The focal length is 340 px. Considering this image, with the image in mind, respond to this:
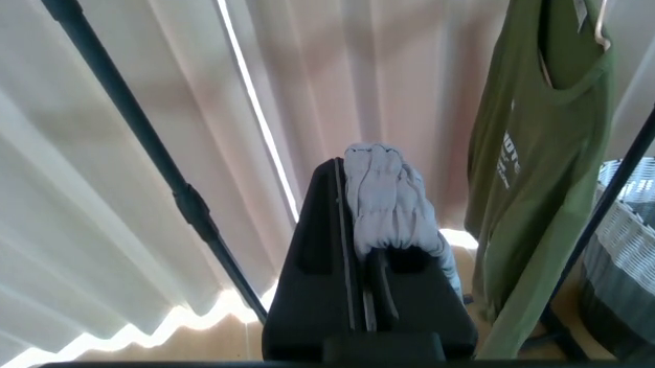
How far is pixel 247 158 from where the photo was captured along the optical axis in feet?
2.555

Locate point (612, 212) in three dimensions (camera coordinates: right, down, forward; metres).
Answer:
(0.622, 0.063, 0.756)

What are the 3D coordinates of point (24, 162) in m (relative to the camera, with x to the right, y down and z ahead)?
(-0.604, -0.042, 0.671)

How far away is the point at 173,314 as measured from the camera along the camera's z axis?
1.192 metres

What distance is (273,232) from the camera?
0.982 m

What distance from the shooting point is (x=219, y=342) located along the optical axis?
1.161 m

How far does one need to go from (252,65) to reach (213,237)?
1.036 feet

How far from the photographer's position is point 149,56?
1.955 ft

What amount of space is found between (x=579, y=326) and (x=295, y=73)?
103.0 cm

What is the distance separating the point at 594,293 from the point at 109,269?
1301 mm

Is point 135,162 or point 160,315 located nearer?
point 135,162

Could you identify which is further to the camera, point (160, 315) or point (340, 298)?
point (160, 315)

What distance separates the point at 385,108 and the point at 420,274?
71.6cm

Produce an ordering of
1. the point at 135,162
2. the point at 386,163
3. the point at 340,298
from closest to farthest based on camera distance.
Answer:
the point at 340,298, the point at 386,163, the point at 135,162

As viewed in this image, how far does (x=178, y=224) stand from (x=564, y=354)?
1086 millimetres

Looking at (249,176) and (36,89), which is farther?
(249,176)

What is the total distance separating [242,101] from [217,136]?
0.131 metres

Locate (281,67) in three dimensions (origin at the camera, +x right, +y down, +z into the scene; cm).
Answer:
(-8.6, -21.8, 64.1)

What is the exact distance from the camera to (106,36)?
0.545m

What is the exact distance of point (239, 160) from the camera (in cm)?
79.0

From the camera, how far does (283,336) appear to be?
0.072 m

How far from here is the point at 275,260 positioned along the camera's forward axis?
1.103 metres

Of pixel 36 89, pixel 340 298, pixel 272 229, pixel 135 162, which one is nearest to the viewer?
pixel 340 298
